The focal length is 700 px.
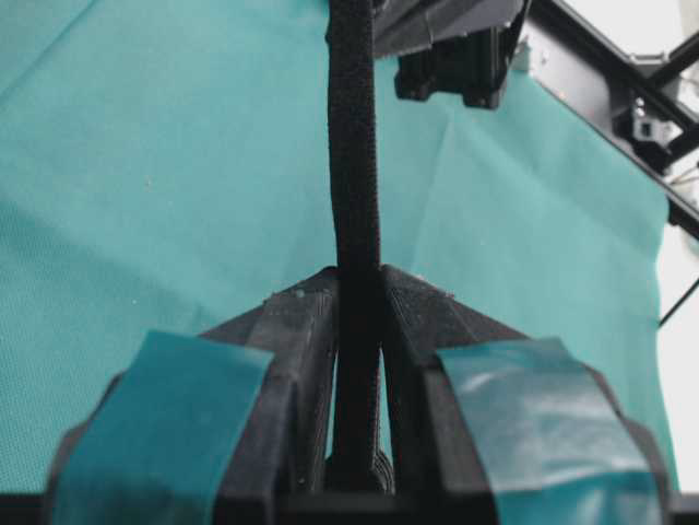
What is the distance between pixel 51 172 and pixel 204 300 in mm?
102

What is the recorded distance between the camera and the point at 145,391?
2.97 inches

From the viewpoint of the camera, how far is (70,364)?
0.313 metres

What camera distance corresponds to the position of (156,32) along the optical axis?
45.1 centimetres

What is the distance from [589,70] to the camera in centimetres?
85.9

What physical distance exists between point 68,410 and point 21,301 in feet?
0.182

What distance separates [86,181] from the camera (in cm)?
36.7

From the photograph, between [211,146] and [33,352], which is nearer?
[33,352]

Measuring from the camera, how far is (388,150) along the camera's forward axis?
52.2 cm

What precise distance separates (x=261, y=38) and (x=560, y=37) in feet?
1.638

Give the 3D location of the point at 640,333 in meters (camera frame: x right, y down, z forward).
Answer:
(0.260, 0.064, 0.597)

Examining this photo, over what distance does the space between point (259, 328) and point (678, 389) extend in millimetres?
579

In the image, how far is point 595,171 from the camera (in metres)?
0.696

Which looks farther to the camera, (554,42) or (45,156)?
(554,42)

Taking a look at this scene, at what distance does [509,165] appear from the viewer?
2.002 feet

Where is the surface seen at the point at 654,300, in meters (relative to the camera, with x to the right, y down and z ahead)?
(0.292, 0.039, 0.639)

